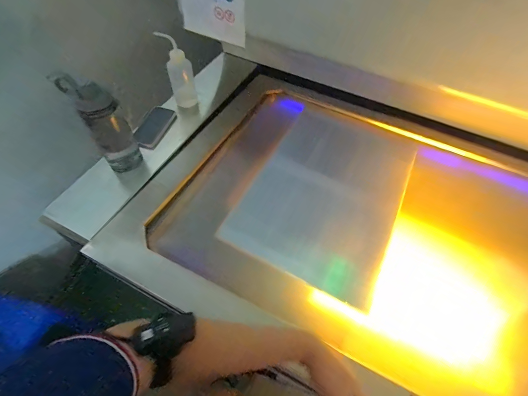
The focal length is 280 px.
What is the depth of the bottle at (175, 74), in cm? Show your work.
Edges: (167, 34), (191, 108)
Actual size ≈ 23.9 cm
Apparent size = √((191 − 167)² + (108 − 34)²) = 78 px
Distance from the camera = focal length × actual size ÷ apparent size = 280 × 23.9 ÷ 78 = 85.8 cm
